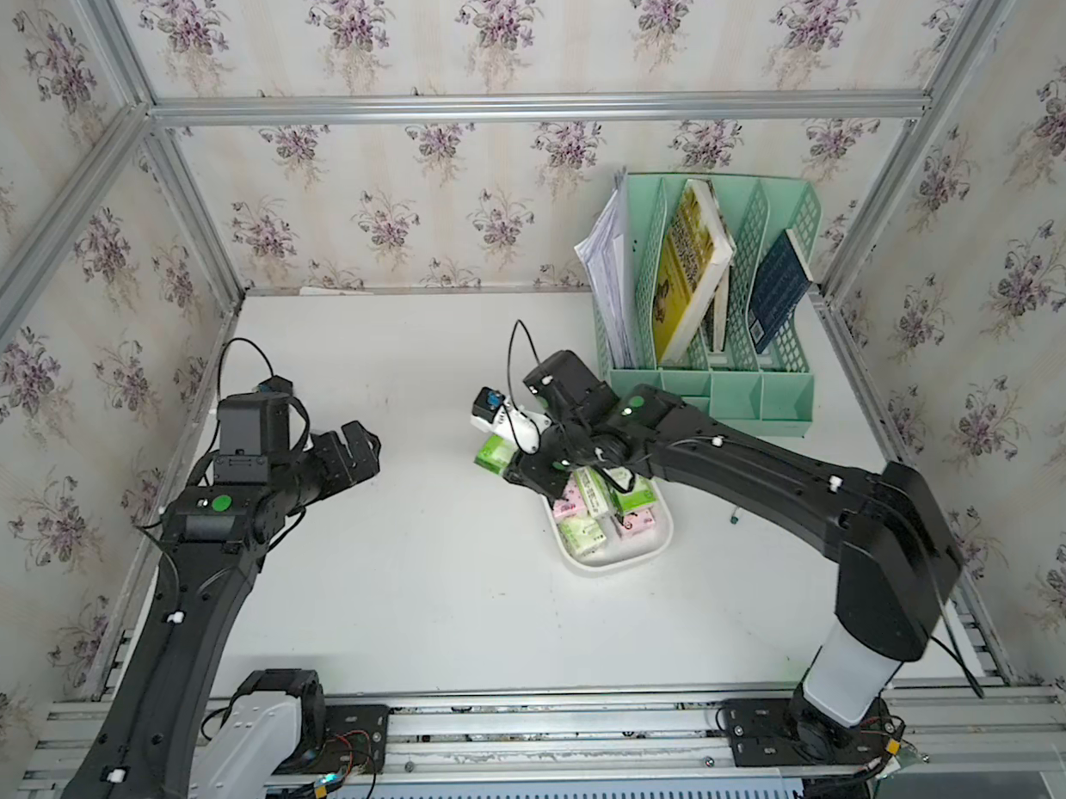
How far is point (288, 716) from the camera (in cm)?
61.8
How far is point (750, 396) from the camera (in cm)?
103.1
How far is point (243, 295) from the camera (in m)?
1.243
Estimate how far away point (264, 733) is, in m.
0.576
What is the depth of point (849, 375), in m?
1.129
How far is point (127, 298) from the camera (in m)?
0.951
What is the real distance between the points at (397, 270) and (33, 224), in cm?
59.7
